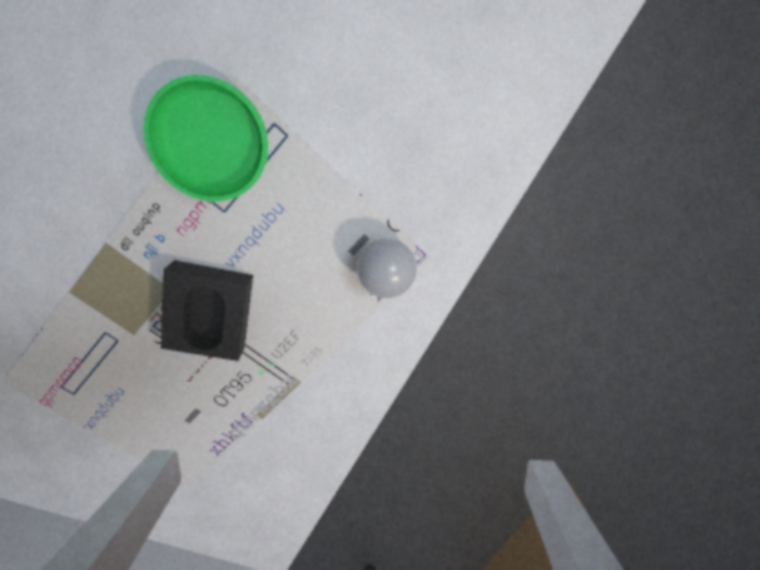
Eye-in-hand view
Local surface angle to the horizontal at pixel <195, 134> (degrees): 0°
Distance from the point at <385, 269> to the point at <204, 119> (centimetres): 20.3 cm
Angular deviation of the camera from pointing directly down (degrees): 24°
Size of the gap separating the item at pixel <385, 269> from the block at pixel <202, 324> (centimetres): 10.5 cm
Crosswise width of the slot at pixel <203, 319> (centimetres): 3.9 cm
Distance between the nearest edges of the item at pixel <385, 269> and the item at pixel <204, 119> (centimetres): 11.0 cm
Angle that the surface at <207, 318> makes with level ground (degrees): 0°
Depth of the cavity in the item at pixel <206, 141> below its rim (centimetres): 1.9 cm
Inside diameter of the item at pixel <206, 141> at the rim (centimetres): 9.3 cm
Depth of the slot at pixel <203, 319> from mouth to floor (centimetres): 2.2 cm
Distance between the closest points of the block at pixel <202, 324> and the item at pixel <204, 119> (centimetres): 7.1 cm
